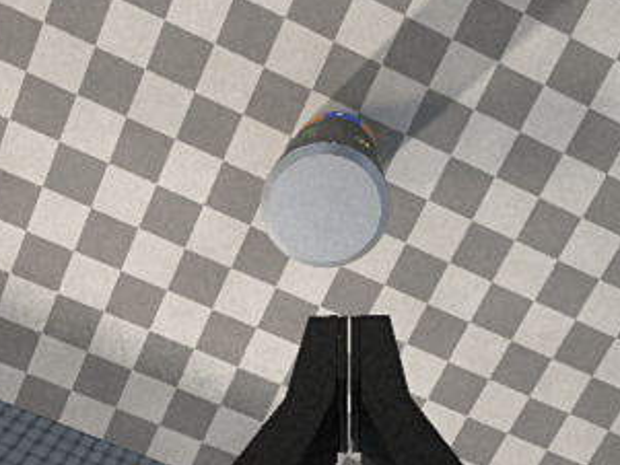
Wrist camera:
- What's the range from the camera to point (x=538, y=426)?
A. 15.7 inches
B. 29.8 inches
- A.
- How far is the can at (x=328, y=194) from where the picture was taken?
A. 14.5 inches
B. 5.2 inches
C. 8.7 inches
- C.
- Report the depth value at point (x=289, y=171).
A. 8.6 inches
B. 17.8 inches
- A.
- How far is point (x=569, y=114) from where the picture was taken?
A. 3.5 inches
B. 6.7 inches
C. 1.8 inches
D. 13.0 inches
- D.
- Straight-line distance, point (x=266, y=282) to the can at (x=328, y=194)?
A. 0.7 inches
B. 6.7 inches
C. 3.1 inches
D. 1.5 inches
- B.
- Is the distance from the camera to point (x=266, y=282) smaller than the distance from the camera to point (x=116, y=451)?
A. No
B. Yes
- B.
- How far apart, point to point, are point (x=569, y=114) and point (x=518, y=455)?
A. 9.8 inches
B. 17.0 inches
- A.
